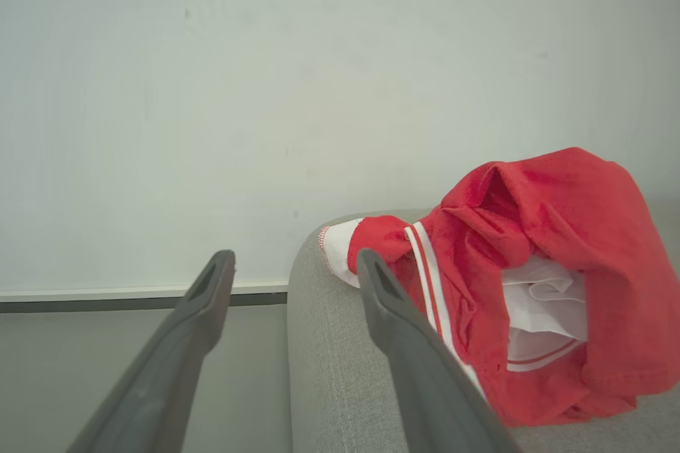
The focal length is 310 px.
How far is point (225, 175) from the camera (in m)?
0.552
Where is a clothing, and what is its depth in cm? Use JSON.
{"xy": [550, 208], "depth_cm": 18.9}
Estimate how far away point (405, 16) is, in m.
0.426
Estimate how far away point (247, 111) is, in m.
0.492
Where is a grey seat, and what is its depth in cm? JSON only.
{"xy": [346, 419], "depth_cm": 24.3}
